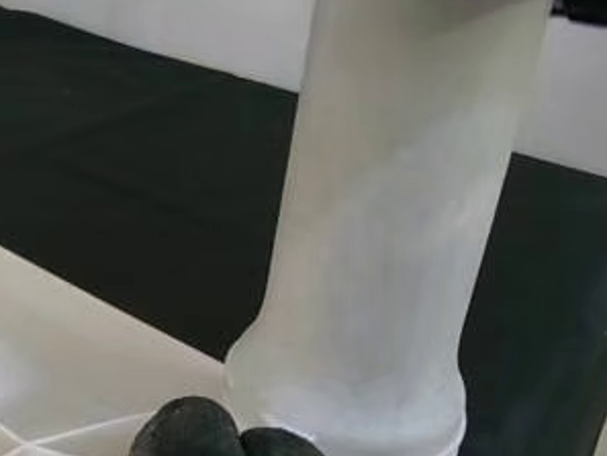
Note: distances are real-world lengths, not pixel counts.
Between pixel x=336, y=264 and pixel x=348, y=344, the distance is 16mm.
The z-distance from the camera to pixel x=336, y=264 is 155mm.
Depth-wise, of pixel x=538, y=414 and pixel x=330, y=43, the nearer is pixel x=330, y=43.
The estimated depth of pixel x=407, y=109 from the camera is 141mm.
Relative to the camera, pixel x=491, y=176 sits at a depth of 154mm.
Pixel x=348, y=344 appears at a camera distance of 160mm.
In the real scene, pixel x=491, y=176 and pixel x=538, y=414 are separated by 161mm, point to point.
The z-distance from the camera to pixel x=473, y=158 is 148mm.
